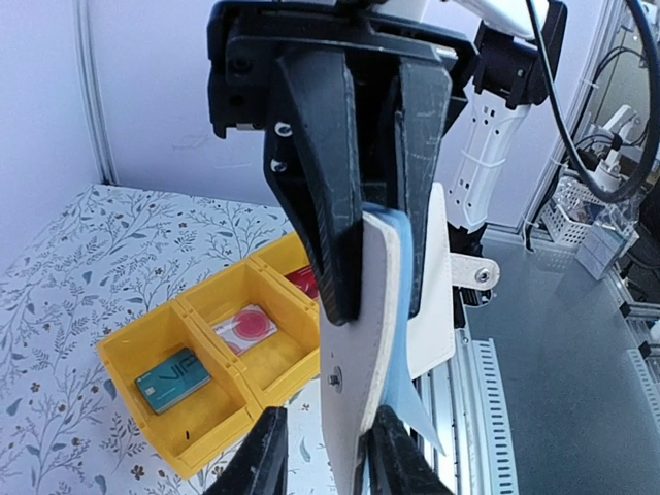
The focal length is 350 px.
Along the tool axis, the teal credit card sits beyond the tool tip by 0.217 m.
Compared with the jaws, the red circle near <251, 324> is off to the left.
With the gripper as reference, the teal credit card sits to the left.
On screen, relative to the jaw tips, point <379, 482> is lower.
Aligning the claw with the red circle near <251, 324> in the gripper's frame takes 0.105 m left and 0.214 m down.
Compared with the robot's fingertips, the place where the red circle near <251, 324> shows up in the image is higher.
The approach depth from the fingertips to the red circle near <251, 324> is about 0.310 m.
